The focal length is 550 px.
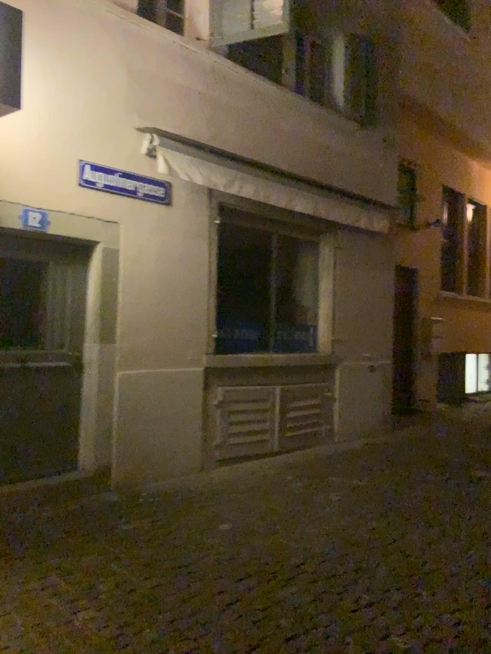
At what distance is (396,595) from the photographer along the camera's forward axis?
10.2ft

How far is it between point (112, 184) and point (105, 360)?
1.50 meters

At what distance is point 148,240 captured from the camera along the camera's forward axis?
4.90 m

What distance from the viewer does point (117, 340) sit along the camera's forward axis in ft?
15.6

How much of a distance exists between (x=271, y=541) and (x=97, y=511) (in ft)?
4.33

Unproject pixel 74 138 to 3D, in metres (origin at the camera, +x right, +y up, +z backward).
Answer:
(-1.37, 1.46, -4.39)

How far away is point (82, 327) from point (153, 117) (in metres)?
2.01

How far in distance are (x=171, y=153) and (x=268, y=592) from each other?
11.8 feet

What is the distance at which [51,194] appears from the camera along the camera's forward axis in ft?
14.1

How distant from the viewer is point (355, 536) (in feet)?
12.8

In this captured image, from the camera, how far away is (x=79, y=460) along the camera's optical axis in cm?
455

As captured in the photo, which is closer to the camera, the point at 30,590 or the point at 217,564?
the point at 30,590

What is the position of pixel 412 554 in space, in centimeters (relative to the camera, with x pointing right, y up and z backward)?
(112, -157, -366)

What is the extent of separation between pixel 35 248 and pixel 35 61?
140 centimetres

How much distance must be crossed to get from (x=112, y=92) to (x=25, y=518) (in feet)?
11.4

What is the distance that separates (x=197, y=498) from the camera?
175 inches

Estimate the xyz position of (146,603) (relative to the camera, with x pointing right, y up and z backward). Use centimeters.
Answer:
(-52, -150, -290)

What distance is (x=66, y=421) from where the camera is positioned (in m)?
4.53

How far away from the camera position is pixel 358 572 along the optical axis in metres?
3.36
